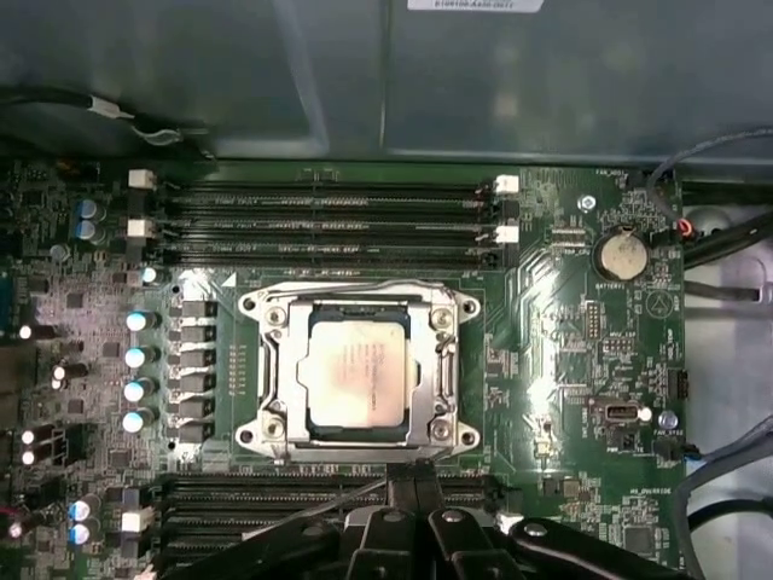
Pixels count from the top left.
Question: Estimate the camera's range to the silver cpu cover. (Unit: centimeters) Round it. Format: JSON
Answer: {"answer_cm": 20}

Question: what is distance between the coin battery seen at (622,254) and the thin metal lever rod seen at (343,498)
(Unit: centimeters) Round it. Format: JSON
Answer: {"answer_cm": 16}

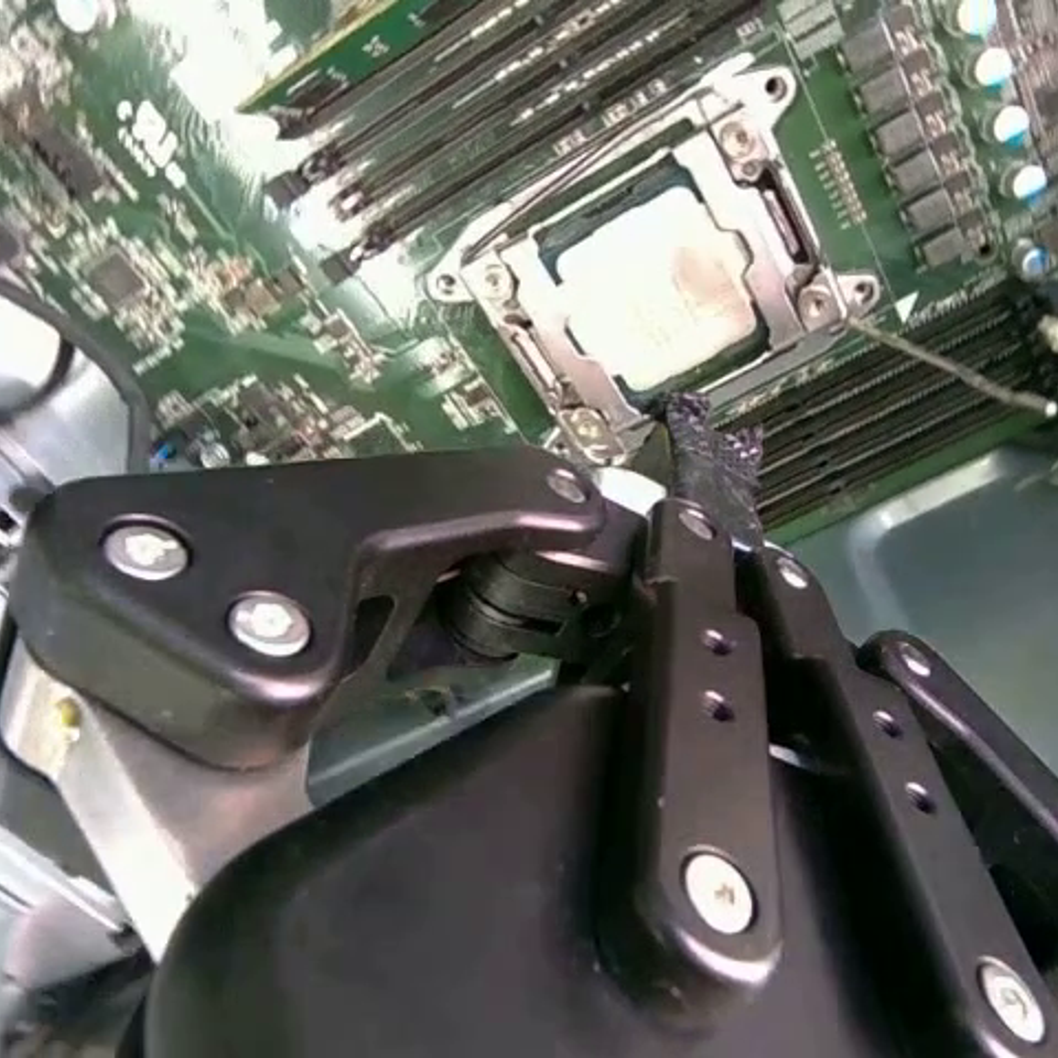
Question: Estimate the camera's range to the small square cpu. (Unit: centimeters) Round it. Format: JSON
Answer: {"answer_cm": 22}

Question: what is distance between the small square cpu seen at (660,289) and the thin stamped silver cpu cover seen at (801,221)
(Unit: centimeters) Round it. Format: JSON
Answer: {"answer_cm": 4}

